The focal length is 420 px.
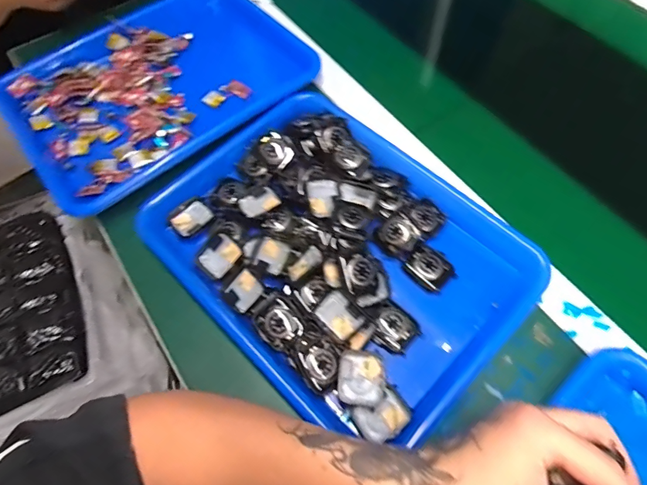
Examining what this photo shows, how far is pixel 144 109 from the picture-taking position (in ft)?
1.611

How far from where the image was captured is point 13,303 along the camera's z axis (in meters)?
0.499

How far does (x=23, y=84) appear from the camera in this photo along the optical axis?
51.0cm

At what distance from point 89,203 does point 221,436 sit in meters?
0.275

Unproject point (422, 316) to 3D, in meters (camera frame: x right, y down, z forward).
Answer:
(0.089, 0.066, 0.374)

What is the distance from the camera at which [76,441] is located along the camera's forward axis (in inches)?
11.30

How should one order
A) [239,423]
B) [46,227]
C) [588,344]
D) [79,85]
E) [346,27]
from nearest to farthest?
1. [239,423]
2. [588,344]
3. [79,85]
4. [46,227]
5. [346,27]

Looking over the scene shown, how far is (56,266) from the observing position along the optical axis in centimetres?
53.6

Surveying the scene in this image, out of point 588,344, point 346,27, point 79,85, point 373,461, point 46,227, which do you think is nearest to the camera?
point 373,461

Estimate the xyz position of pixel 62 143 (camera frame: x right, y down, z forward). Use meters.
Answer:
(-0.298, -0.113, 0.478)

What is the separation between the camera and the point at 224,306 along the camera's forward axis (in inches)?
15.38

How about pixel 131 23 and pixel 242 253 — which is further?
pixel 131 23

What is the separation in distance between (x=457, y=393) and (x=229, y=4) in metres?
0.553

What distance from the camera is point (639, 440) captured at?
0.327 metres

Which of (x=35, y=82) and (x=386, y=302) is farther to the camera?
(x=35, y=82)

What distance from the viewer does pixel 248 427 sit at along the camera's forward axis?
0.291m

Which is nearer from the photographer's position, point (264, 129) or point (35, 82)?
point (264, 129)

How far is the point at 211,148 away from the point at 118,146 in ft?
0.377

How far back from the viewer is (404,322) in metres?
0.367

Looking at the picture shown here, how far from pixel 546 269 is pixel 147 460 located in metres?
0.347

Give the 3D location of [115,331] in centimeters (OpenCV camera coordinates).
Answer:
(-27.6, 11.8, 55.5)

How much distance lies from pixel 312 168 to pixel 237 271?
0.412ft
